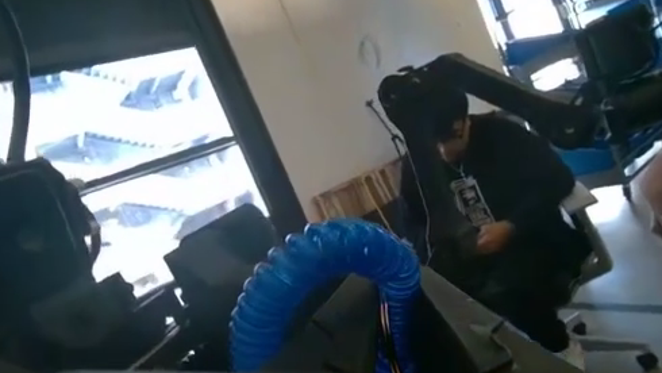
- What distance is the spot at (289, 87) from the camera at?
- I'd estimate 11.6 ft.
- Could you estimate how far the spot at (461, 358) is from the camera?
- I'd estimate 0.2 ft.
- Need the closer of the spot at (658, 302) and the spot at (428, 272) to the camera.
- The spot at (428, 272) is closest.
- How far back is the spot at (210, 141) relative to the spot at (339, 262), as seen by the camera?
- Just about 11.0 ft.
- From the spot at (658, 302), how far is the spot at (289, 87)?
- I'd say 9.1 ft.
- Please give distance of the spot at (339, 262) from the spot at (281, 0).
- Just about 12.7 ft.
